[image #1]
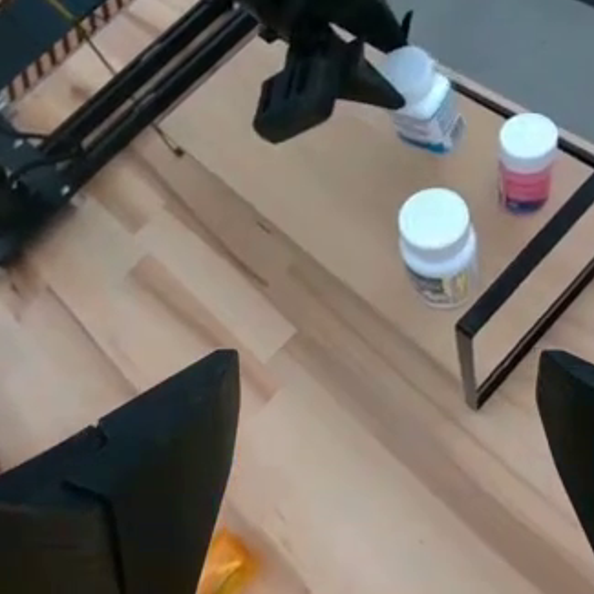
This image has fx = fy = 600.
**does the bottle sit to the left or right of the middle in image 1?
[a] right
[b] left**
a

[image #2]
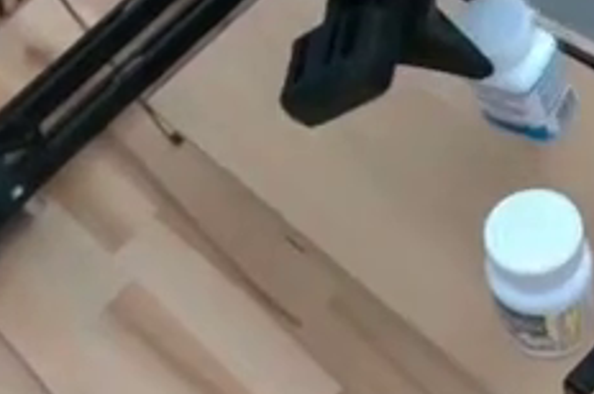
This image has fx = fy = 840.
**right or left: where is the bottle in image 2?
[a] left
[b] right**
b

